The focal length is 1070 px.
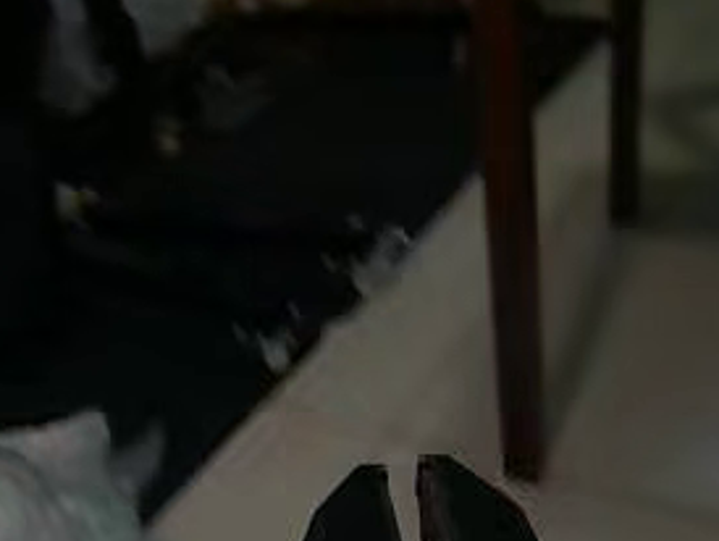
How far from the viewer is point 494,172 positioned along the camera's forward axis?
987 mm

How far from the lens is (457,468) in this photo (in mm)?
103

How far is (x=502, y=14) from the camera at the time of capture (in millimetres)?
912

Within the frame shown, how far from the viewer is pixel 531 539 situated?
0.090m

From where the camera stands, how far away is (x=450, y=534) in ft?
0.295
